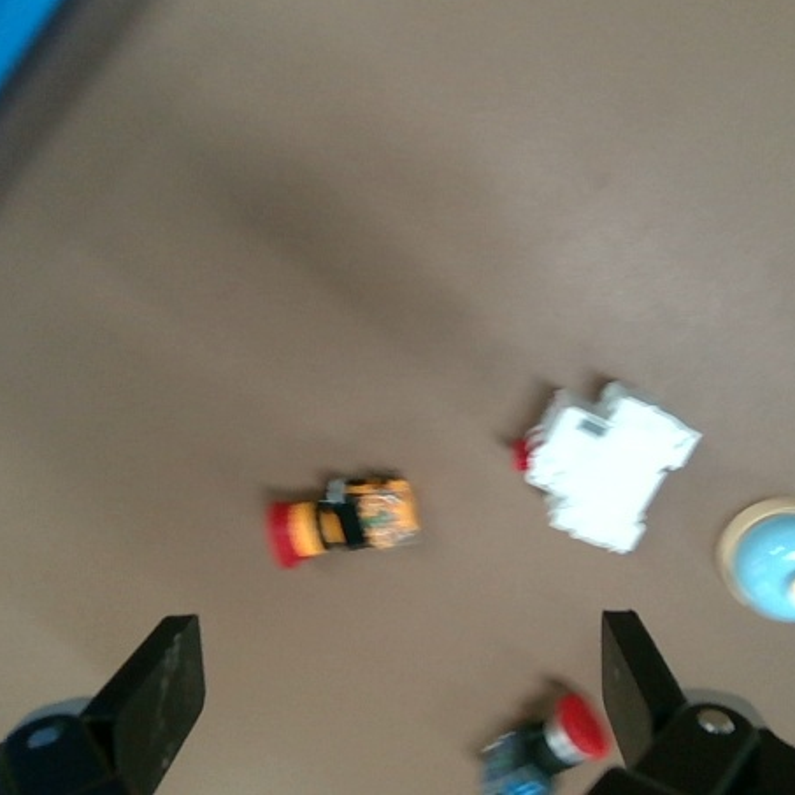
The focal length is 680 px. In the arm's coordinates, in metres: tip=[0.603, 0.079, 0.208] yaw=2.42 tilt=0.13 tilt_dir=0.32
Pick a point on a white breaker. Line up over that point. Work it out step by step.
White breaker: at (601, 457)
Where the gripper would land: (448, 396)
Offset right in the image: about 0.077 m
Offset up in the image: about -0.021 m
Image right, in the arm's axes = (cos(yaw), sin(yaw)) = (cos(2.42), sin(2.42)) = (-0.751, 0.661)
Image up, in the arm's axes = (-sin(yaw), cos(yaw)) = (-0.661, -0.751)
Move = offset right * image right + offset up * image up = 0.077 * (-0.751, 0.661) + (-0.021) * (-0.661, -0.751) = (-0.044, 0.067) m
New position = tip + move = (0.603, 0.079) + (-0.044, 0.067) = (0.559, 0.146) m
Length of the move = sqrt((-0.044)^2 + 0.067^2) = 0.080 m
Already lined up (within 0.02 m)? 0.080 >= 0.02, so no
